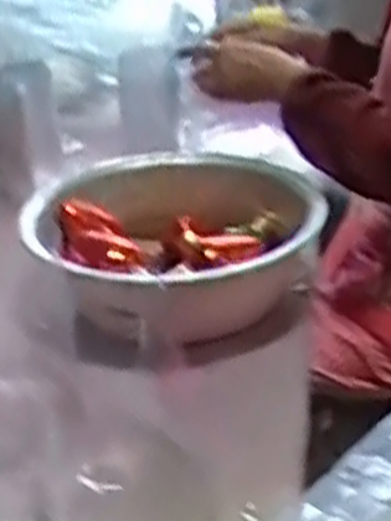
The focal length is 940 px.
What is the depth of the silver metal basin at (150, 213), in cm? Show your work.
Opposite edges: (17, 219), (327, 219)
Physical span ≈ 30.3 cm
Apparent span = 327 - 17 = 310 px
Depth = focal length * physical span / apparent span = 940 * 30.3 / 310 = 91.9 cm
